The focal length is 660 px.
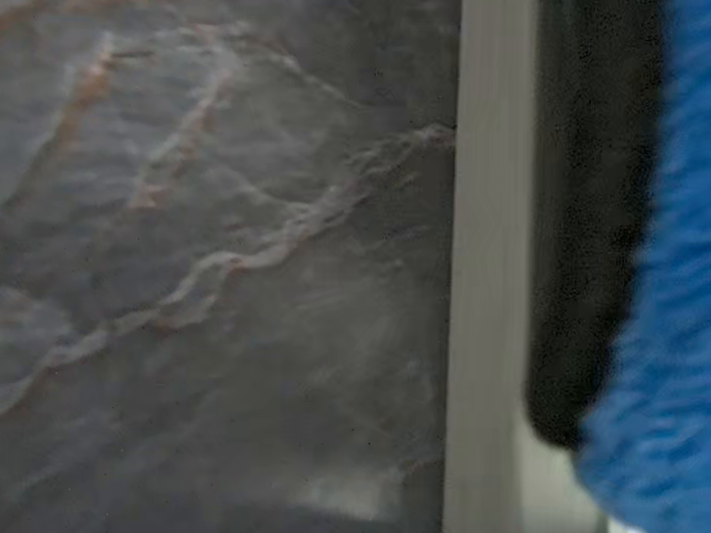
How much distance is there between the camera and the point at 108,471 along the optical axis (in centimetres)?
8.2

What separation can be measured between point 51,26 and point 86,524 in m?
0.05

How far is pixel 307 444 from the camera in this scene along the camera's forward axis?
0.09m

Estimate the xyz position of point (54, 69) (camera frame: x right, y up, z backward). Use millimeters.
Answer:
(-31, 20, -80)

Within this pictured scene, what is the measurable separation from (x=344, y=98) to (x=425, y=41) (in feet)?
0.05

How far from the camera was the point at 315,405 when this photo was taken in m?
0.09

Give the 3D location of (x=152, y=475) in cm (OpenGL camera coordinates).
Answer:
(-2.2, -2.2, -8.3)

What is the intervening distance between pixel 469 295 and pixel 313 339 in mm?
21

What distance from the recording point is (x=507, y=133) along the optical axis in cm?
8.2

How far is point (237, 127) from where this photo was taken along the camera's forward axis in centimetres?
8.5

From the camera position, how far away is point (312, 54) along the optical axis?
87mm

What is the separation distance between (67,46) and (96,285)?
0.082ft

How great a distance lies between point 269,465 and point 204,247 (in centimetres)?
2.6

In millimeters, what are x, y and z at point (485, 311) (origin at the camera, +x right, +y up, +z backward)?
(18, -6, -84)

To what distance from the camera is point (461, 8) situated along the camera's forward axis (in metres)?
0.09

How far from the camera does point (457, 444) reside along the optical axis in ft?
0.29

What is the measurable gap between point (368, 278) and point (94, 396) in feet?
0.11

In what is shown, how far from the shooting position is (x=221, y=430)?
8.5cm
